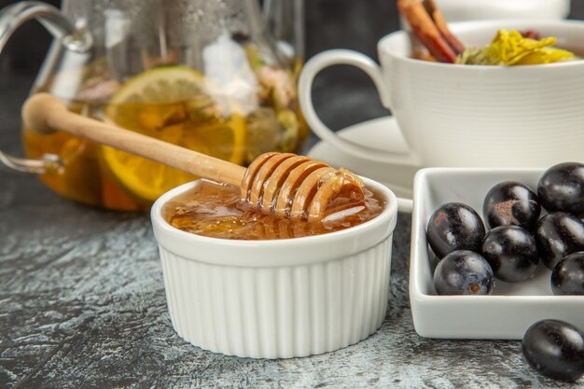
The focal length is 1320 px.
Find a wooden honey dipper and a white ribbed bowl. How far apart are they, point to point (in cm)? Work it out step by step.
Wooden honey dipper: at (255, 183), depth ≈ 50.1 cm
White ribbed bowl: at (276, 285), depth ≈ 47.5 cm
Gap across the image ≈ 3.8 cm
Depth gap = 50.1 − 47.5 = 2.6 cm
Total distance = √(gap across the image² + depth gap²) = √(3.8² + 2.6²) = 4.6 cm
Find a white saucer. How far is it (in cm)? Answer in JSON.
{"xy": [370, 167], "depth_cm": 62.7}
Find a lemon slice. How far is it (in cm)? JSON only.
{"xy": [170, 122], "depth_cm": 59.0}
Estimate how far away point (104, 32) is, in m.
0.604
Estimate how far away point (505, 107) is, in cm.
56.6
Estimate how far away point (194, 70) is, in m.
0.597
